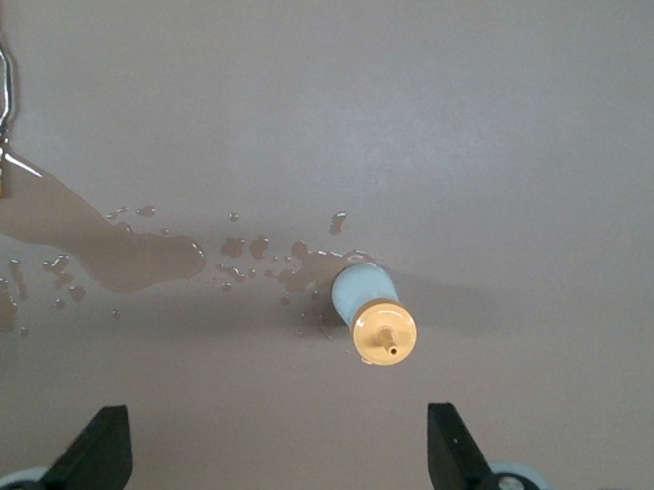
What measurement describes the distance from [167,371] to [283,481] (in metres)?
0.19

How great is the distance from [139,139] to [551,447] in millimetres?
599

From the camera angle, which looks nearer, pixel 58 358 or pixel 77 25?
pixel 77 25

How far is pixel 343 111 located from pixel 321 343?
0.26m

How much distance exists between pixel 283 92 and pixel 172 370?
34.0 cm

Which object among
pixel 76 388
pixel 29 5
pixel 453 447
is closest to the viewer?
pixel 453 447

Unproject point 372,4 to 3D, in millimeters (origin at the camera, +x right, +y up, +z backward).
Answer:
(50, 262, -541)

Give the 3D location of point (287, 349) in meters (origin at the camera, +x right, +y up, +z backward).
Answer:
(-0.046, -0.120, -0.585)

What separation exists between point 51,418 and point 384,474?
1.300ft

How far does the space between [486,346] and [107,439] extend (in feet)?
1.73

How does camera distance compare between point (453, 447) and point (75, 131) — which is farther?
point (75, 131)

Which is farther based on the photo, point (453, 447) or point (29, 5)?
point (29, 5)

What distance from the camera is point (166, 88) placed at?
1.780 feet

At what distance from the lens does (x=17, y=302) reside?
56.4 centimetres

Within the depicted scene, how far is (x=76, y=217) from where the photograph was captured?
1.822 ft

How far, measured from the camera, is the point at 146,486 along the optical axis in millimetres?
599

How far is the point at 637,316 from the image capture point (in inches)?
23.58

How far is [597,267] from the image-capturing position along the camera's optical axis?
1.933ft

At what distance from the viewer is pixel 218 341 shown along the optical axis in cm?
58.0

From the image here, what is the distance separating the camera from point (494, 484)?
4.26 inches

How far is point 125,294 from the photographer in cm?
56.8

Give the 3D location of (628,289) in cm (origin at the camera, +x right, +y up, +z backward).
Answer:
(35.0, -5.1, -59.4)

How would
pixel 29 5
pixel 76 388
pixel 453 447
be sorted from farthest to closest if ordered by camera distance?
1. pixel 76 388
2. pixel 29 5
3. pixel 453 447
